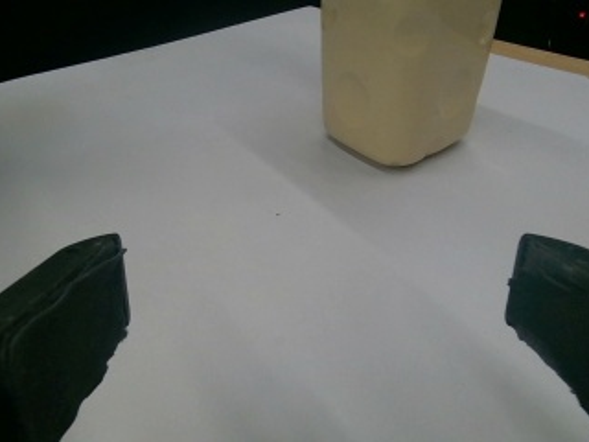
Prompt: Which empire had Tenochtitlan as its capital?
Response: The Aztec Empire

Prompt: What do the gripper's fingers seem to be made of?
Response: Dark rubber or plastic

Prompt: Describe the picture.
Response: A beige object with rounded corners stands on a white surface, with two dark gripper fingers at the left and right edges.

Prompt: For this photo, is the surface at x=230, y=74 or the spot near x=404, y=74 closer to the camera?
Response: The spot near x=404, y=74.

Prompt: How far does the camera sit from the surface at x=562, y=174?
Response: 24.6 cm.

Prompt: What distance separates the surface at x=275, y=314 from the camera?
Response: 18.0 cm.

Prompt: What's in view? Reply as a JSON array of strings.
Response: ["beige container-like object", "white surface", "two dark gripper fingers"]

